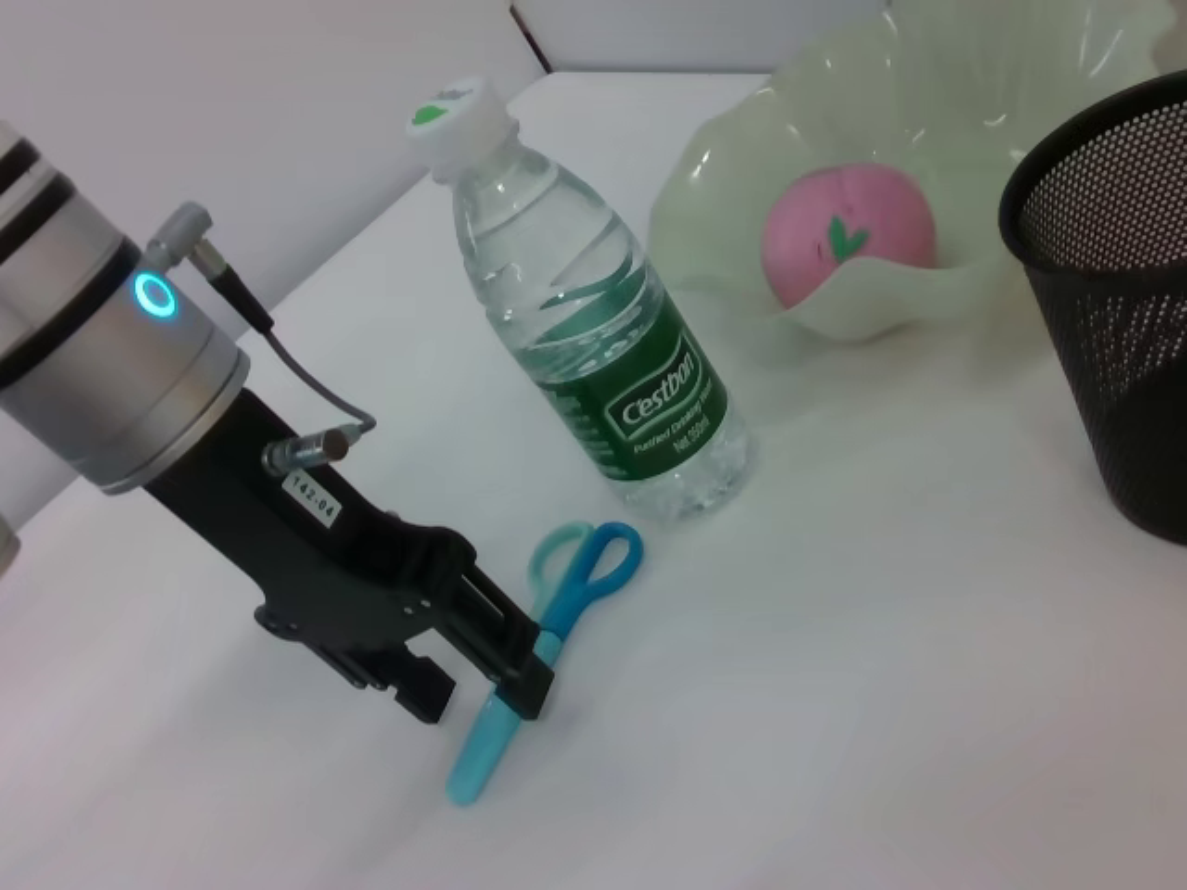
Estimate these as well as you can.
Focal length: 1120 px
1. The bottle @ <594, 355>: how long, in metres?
Maybe 0.180 m.
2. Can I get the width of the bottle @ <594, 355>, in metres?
0.055 m, roughly.
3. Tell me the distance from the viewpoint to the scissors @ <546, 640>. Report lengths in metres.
The camera is 0.413 m from the scissors @ <546, 640>.
